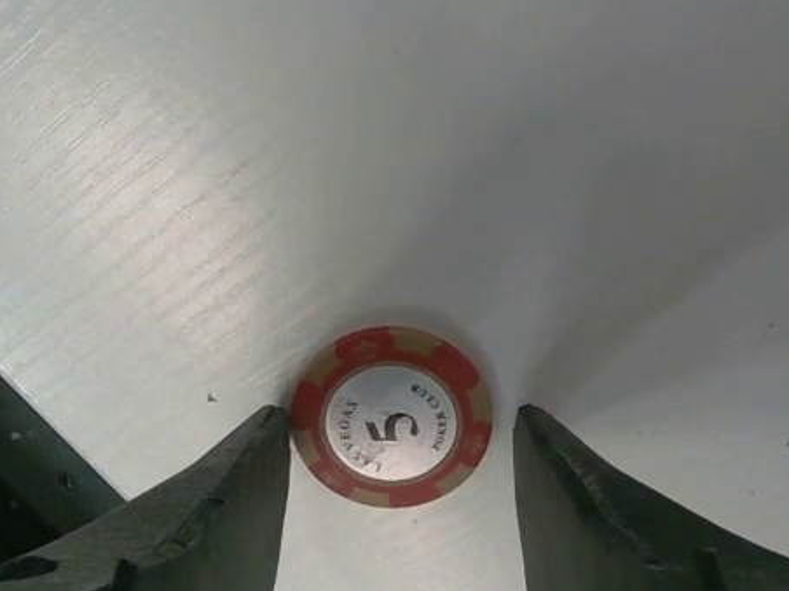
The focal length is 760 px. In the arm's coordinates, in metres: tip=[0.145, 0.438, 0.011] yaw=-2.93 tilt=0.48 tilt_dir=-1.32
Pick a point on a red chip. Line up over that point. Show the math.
Red chip: at (390, 407)
Going straight down, the gripper lands at: (401, 418)
Gap right in the picture ~ -0.002 m
Gap up in the picture ~ 0.004 m
Picture right, in the arm's axes = (cos(yaw), sin(yaw)) = (cos(-2.93), sin(-2.93)) = (-0.978, -0.210)
Picture up, in the arm's axes = (-sin(yaw), cos(yaw)) = (0.210, -0.978)
Move = gap right * picture right + gap up * picture up = -0.002 * (-0.978, -0.210) + 0.004 * (0.210, -0.978) = (0.003, -0.003) m
New position = tip + move = (0.145, 0.438) + (0.003, -0.003) = (0.148, 0.435) m
Distance to move = sqrt(0.003**2 + (-0.003)**2) = 0.004 m
Lined up before moving (within 0.02 m)? 0.004 < 0.02, so yes
